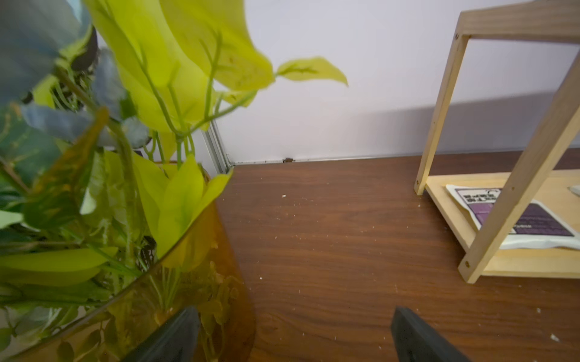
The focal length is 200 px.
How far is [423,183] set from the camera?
34.7cm

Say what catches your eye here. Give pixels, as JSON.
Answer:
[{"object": "amber vase", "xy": [204, 282]}]

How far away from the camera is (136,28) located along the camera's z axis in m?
0.082

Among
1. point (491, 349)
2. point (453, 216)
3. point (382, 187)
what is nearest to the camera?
point (491, 349)

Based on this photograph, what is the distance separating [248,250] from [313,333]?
0.148 metres

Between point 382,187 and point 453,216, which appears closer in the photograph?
point 453,216

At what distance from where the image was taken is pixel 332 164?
19.14 inches

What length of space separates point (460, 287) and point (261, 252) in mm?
253

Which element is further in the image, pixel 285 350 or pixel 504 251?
pixel 504 251

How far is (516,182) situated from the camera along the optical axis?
167 millimetres

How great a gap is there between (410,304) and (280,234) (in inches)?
7.66

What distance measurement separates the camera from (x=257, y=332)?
0.225 m

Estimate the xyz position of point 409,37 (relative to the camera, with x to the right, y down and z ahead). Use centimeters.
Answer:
(22.4, -27.9, 38.3)

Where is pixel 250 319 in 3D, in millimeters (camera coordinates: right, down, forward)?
(-45, 132, 231)

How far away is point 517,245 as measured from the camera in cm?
22.2

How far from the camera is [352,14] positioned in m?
0.382

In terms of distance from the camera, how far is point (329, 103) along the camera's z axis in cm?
48.4

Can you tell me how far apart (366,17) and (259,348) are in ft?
1.712
